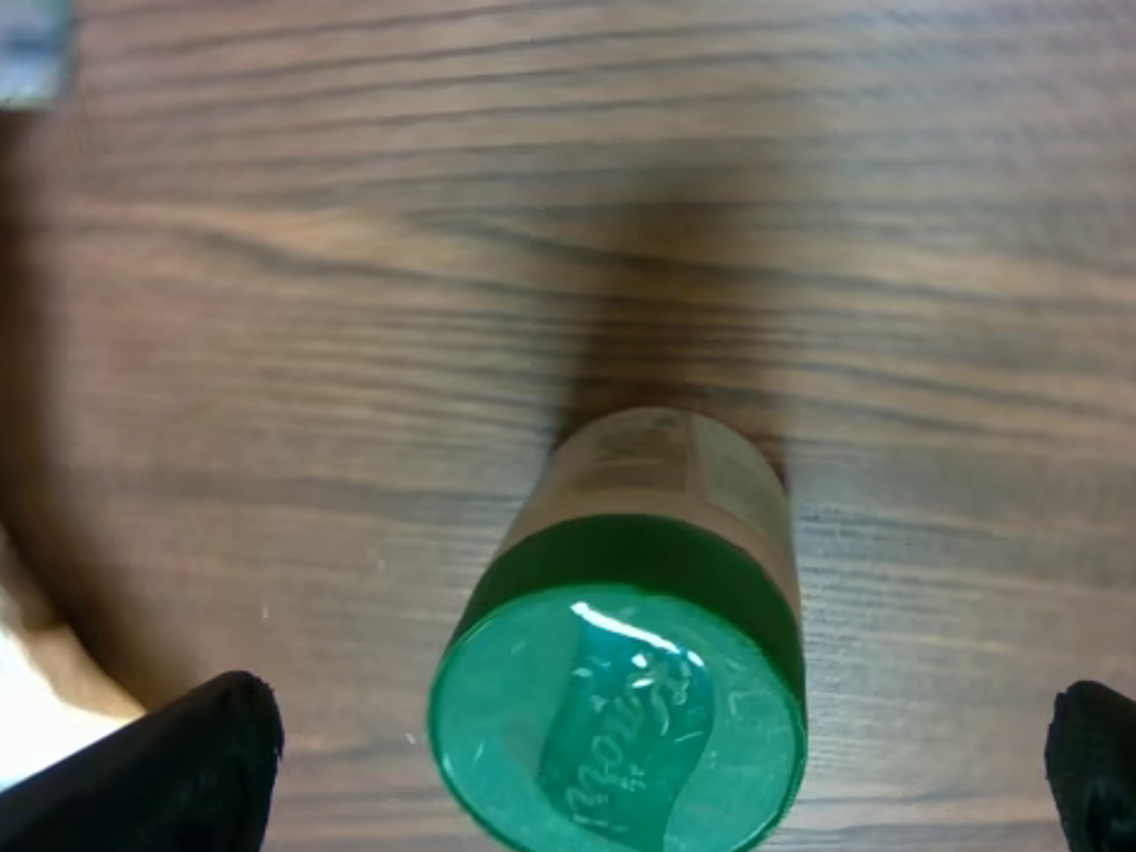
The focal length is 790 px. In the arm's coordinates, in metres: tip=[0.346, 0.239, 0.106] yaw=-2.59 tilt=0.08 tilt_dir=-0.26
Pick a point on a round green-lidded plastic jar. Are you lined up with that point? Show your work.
Round green-lidded plastic jar: pixel (618, 703)
Spot straight below the gripper: (687, 586)
Error right in the image ≈ -0.010 m
Error up in the image ≈ -0.017 m
Image right, in the arm's axes = (cos(yaw), sin(yaw)) = (cos(-2.59), sin(-2.59)) = (-0.852, -0.524)
Image up, in the arm's axes = (-sin(yaw), cos(yaw)) = (0.524, -0.852)
Move = error right × image right + error up × image up = -0.010 × (-0.852, -0.524) + (-0.017) × (0.524, -0.852) = (0.000, 0.020) m
New position = tip + move = (0.346, 0.239) + (0.000, 0.020) = (0.346, 0.259) m
Length of the move = √(0.000² + 0.020²) = 0.02000 m
Lined up (within 0.02 m)? 0.02000 ≥ 0.02, so no
